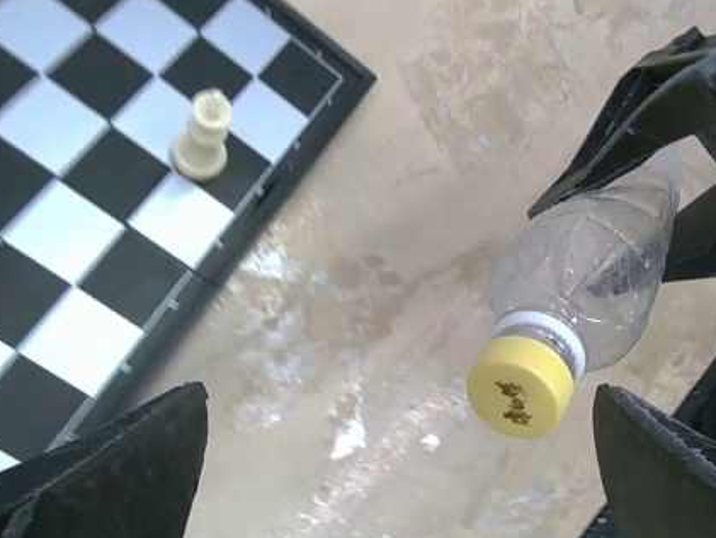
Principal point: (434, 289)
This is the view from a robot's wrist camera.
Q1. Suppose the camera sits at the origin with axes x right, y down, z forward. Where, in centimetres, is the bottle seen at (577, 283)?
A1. (4.6, -0.2, 21.5)

